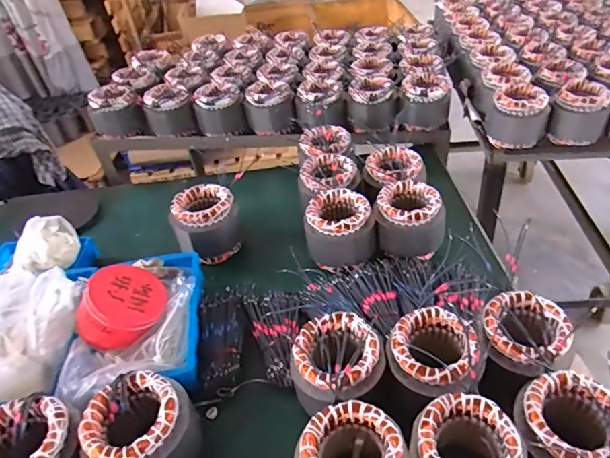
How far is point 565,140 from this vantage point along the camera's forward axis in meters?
1.189

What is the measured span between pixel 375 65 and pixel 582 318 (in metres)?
1.269

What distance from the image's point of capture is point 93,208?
1292 millimetres

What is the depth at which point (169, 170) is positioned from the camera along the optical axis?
274.0 centimetres

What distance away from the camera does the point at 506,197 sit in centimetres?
258.8

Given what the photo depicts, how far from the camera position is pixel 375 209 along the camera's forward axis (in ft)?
3.282

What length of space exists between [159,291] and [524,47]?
4.340 feet

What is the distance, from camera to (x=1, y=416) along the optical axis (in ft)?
2.321

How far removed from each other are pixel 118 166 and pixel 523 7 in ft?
7.062

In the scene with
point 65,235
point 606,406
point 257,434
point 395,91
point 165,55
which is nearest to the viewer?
point 606,406

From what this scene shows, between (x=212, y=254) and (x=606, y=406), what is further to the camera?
(x=212, y=254)

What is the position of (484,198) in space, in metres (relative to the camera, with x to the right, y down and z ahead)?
(0.525, -0.089, 1.306)

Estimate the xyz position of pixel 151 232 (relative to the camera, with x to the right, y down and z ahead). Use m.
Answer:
(-0.388, 0.009, 1.209)

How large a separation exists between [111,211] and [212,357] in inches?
24.98

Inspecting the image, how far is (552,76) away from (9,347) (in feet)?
4.581

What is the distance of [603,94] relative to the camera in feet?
3.608

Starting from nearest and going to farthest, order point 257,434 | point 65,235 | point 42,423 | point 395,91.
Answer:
point 42,423 → point 257,434 → point 65,235 → point 395,91

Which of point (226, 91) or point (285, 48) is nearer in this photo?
point (226, 91)

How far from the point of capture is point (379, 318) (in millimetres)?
854

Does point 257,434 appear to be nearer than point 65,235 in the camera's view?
Yes

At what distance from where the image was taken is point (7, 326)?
82.3 cm

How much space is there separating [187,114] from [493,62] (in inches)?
37.36

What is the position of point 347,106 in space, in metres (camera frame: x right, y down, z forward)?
(0.129, -0.366, 1.374)
